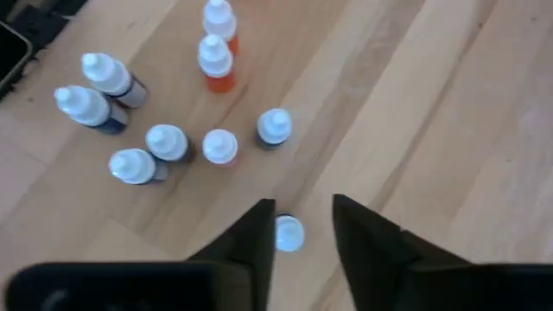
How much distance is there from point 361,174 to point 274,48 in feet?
0.329

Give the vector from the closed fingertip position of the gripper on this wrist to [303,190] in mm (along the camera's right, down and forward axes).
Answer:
(6, 2, 66)

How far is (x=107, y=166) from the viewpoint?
164 mm

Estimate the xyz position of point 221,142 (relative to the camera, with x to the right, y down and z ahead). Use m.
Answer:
(-0.026, -0.007, 0.132)

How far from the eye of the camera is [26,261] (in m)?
0.154

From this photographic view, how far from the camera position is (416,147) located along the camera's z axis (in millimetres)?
187

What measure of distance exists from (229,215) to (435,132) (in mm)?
148

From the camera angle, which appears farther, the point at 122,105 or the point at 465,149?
the point at 465,149

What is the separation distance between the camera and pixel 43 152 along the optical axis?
0.529 ft

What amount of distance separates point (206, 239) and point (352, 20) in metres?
0.174

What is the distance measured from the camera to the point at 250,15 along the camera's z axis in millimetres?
185

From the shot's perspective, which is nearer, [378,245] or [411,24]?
[378,245]

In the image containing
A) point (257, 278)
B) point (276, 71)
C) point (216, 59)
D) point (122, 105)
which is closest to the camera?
point (257, 278)

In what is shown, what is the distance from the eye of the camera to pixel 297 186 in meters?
0.175

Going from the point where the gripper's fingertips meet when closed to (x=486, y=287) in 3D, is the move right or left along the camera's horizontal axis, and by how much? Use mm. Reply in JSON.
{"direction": "right", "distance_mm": 18}

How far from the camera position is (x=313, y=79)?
18.5 centimetres

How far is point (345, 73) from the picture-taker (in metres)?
0.188

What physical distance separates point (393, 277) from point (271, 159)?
4.73 inches

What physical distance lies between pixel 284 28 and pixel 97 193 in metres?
0.155

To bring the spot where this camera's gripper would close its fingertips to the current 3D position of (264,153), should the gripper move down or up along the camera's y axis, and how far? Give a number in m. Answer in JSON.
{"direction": "up", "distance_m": 0.021}

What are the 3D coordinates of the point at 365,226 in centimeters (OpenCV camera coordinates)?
(2.4, 1.9, 7.6)

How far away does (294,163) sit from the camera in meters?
0.177

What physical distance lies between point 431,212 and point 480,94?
0.306 feet

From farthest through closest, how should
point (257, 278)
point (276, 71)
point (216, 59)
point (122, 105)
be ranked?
point (276, 71) → point (122, 105) → point (216, 59) → point (257, 278)

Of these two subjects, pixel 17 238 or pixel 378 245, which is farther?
pixel 17 238

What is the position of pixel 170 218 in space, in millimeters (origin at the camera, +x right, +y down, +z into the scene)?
(-63, 36, 165)

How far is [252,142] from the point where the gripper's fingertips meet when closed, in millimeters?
76
